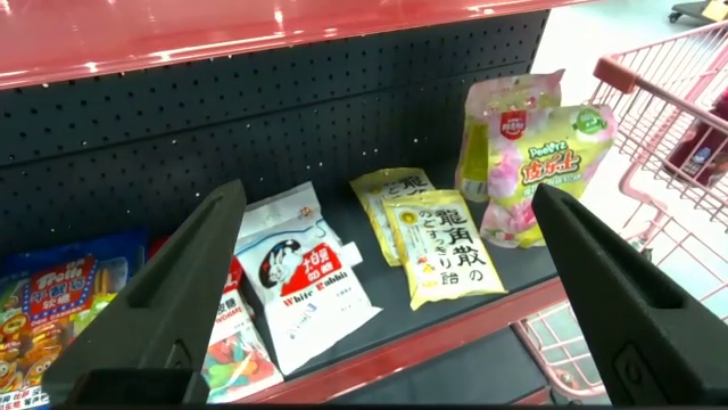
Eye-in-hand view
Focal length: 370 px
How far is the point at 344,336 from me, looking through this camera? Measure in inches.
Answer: about 18.2 inches
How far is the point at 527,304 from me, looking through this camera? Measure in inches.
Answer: about 21.2 inches
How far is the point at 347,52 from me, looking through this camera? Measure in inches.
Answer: about 20.5 inches
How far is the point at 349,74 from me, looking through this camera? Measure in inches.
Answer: about 21.2 inches
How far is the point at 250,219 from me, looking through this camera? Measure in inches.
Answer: about 20.8 inches
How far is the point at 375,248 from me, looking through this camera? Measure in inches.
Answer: about 21.9 inches
